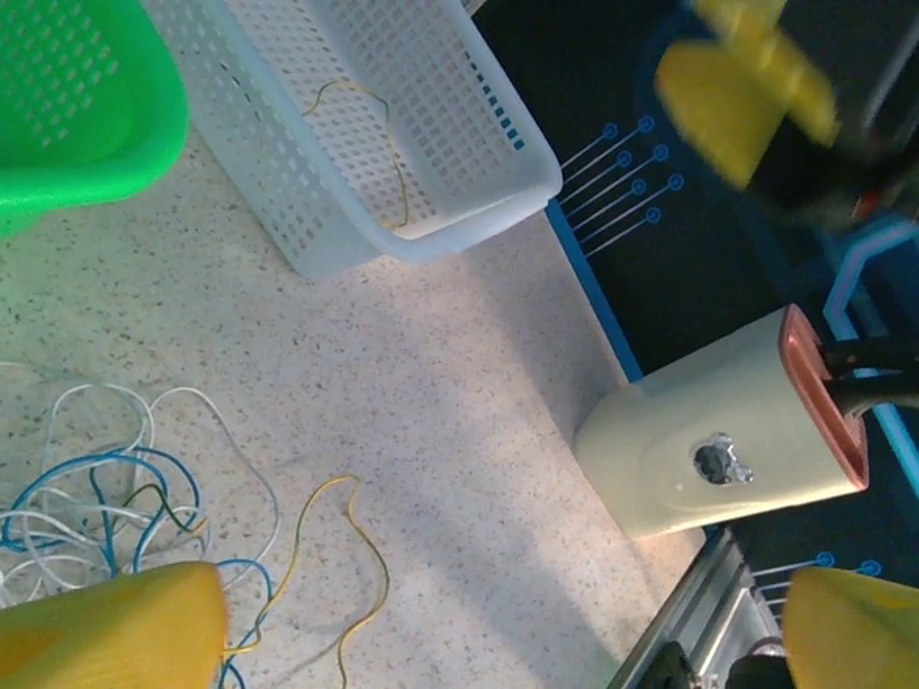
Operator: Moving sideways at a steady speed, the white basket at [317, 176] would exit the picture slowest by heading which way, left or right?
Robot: Right.
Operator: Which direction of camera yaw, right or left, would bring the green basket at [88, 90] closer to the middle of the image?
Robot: Left.
